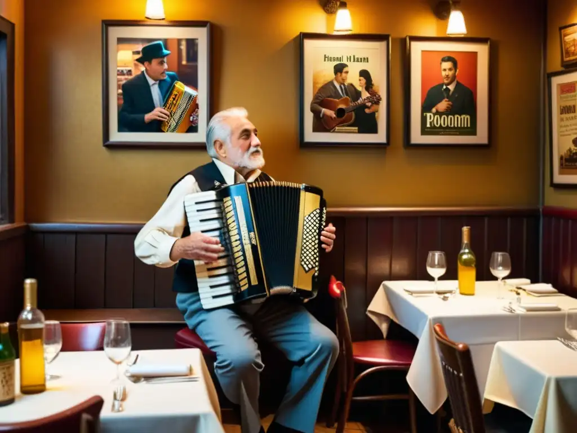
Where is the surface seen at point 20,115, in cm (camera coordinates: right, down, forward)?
(-143, -54, 337)

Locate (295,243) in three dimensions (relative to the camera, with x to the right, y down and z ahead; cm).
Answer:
(3, 12, 279)

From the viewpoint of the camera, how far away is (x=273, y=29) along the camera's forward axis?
354 centimetres

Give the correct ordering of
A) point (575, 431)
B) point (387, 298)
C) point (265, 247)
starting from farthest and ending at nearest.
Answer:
point (387, 298) → point (265, 247) → point (575, 431)

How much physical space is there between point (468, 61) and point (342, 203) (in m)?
1.10

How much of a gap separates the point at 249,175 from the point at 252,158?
0.11 metres

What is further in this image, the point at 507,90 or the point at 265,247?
the point at 507,90

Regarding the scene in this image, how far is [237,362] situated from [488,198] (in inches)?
76.5

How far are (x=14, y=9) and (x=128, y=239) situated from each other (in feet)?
4.35

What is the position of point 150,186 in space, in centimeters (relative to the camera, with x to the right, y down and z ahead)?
(-77, -17, 353)

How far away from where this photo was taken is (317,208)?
2830 mm

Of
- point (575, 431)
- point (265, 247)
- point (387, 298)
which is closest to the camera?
point (575, 431)

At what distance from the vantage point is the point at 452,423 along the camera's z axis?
2055 millimetres

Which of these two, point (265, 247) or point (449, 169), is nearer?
point (265, 247)

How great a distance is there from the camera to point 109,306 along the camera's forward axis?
3486 millimetres

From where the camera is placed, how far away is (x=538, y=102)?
12.3 feet

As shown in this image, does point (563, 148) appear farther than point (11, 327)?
Yes

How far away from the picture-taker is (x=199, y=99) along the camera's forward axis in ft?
11.4

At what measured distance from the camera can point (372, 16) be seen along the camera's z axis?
3.61 m

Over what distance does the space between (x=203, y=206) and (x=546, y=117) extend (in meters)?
2.18

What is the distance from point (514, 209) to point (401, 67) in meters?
1.06

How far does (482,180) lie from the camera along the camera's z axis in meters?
3.75

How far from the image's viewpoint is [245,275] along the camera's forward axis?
2.69 meters
